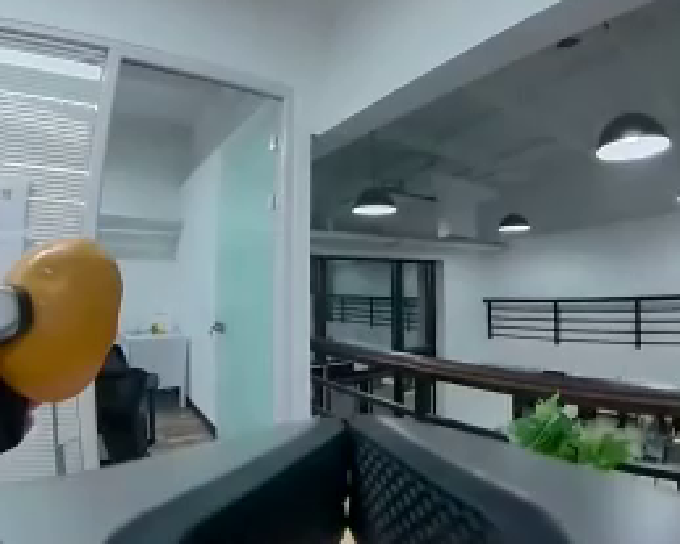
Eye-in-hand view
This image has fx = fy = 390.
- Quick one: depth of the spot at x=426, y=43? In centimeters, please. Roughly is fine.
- 148 centimeters
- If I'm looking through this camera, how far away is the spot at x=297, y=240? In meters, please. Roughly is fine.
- 2.09 meters
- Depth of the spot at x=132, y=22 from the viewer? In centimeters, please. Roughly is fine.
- 162 centimeters
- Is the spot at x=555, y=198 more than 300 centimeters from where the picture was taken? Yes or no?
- yes
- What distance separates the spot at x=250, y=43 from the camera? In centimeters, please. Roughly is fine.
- 196 centimeters
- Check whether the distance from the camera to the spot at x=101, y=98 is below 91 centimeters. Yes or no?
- no
